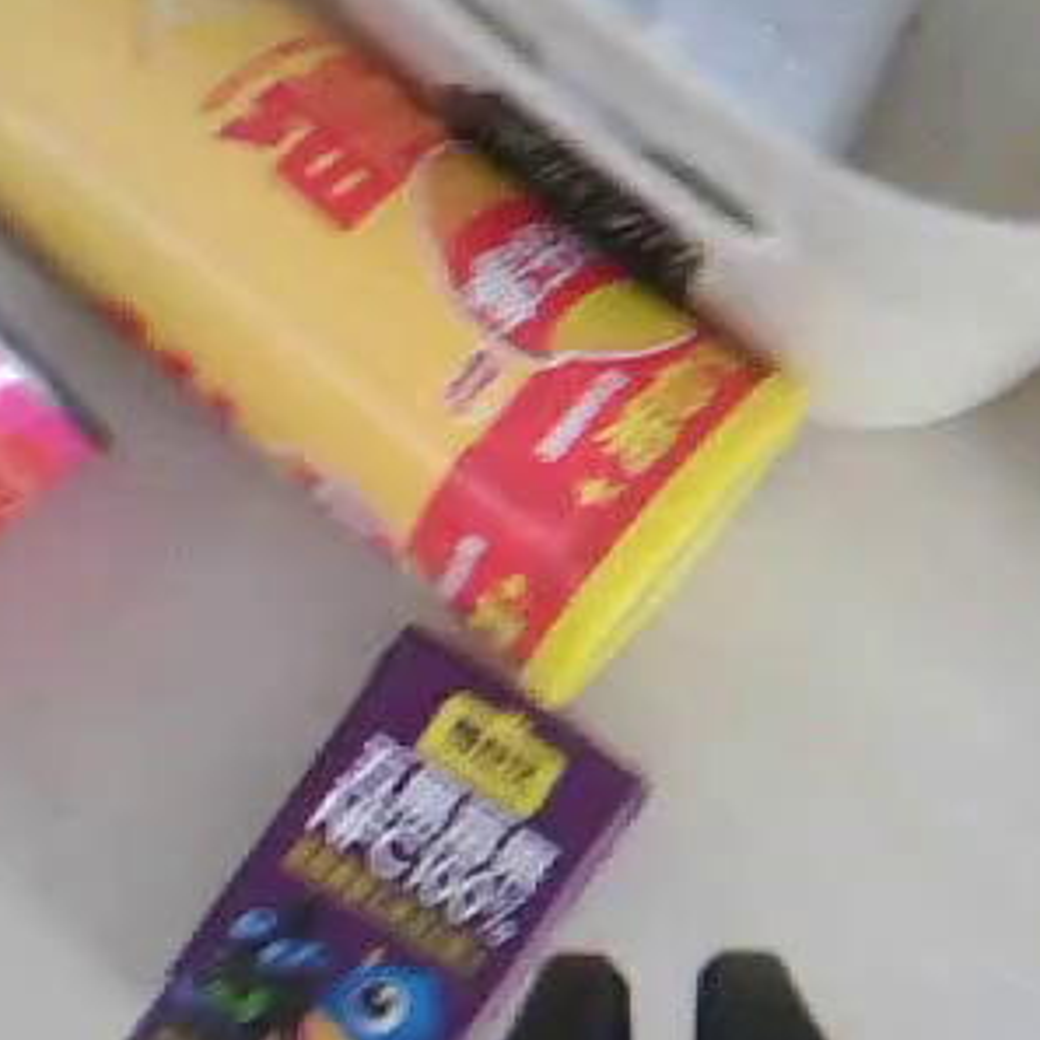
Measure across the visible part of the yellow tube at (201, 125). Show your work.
Real size ~ 5.5 cm
Edges: (75, 279), (296, 12)
Size in the image = sqrt((296 - 75)**2 + (279 - 12)**2) = 347 px
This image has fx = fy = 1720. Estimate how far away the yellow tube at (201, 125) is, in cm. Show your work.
Depth = focal length * real size / size in the image = 1720 * 5.5 / 347 = 27.3 cm
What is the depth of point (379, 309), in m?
0.267
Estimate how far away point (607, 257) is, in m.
0.276
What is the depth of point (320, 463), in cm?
27.7
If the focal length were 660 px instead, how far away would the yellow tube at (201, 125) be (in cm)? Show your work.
Depth = focal length * real size / size in the image = 660 * 5.5 / 347 = 10.5 cm
